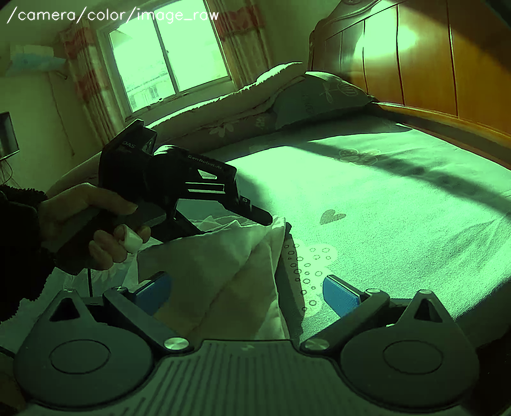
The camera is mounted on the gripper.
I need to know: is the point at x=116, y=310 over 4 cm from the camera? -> Yes
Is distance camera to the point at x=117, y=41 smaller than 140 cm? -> No
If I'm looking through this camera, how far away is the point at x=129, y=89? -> It's 251.3 cm away.
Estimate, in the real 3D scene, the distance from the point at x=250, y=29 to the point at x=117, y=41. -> It's about 182.0 cm.
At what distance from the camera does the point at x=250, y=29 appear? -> Its depth is about 190.1 cm.
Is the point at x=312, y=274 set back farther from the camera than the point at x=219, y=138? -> No
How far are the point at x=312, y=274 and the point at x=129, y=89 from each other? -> Somewhere around 327.9 cm.
